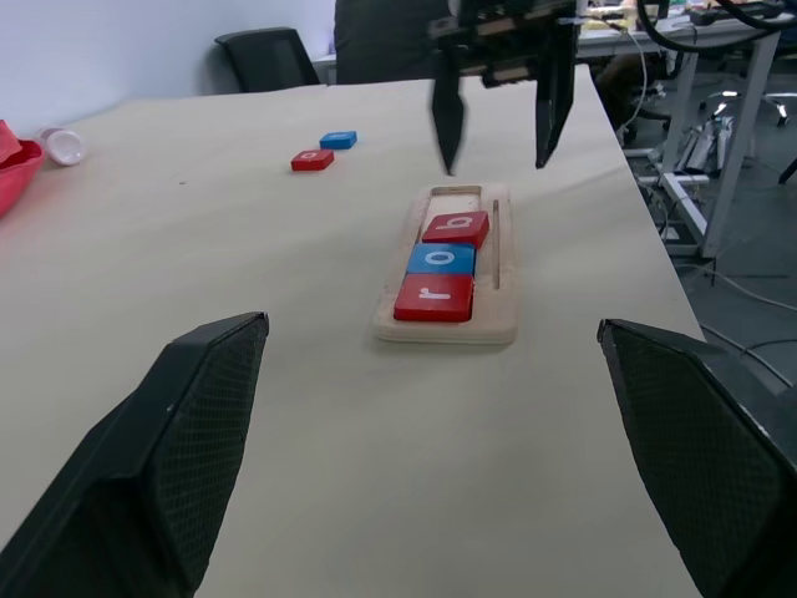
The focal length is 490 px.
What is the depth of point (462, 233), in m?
0.257
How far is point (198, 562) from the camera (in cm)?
6.9
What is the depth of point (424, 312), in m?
0.203
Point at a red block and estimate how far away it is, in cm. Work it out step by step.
Position in the image: (430, 298)
Endpoints: (398, 296), (471, 299)
Apparent span = √((471 - 398)² + (299 - 296)²) = 73 px
True span ≈ 3.1 cm
Depth = focal length × true span / apparent span = 490 × 3.1 / 73 = 20.8 cm
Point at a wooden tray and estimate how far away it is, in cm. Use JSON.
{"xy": [491, 324], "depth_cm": 19.6}
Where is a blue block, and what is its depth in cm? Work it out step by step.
Position in the image: (432, 258)
Endpoints: (410, 258), (475, 259)
Apparent span = √((475 - 410)² + (259 - 258)²) = 65 px
True span ≈ 3.1 cm
Depth = focal length × true span / apparent span = 490 × 3.1 / 65 = 23.4 cm
